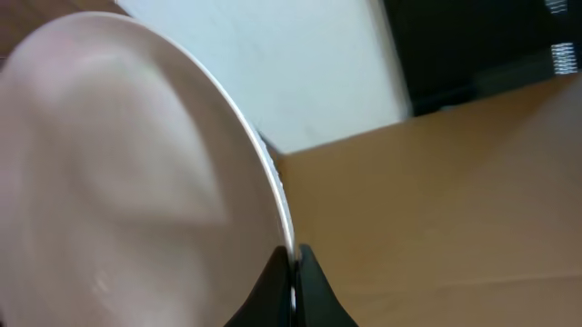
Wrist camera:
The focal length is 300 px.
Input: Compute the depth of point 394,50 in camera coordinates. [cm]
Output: Seen from the camera, point 394,50 lies at a depth of 59.9 centimeters.
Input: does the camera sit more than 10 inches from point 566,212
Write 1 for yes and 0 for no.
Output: 1
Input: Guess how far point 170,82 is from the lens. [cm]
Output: Seen from the camera, point 170,82 lies at a depth of 11.9 centimeters.
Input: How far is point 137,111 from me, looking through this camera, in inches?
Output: The distance from the camera to point 137,111 is 5.0 inches.
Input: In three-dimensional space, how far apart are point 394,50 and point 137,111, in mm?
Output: Between point 394,50 and point 137,111, the distance is 587 millimeters.
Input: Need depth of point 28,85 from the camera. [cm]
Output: The estimated depth of point 28,85 from the camera is 13.3 centimeters.
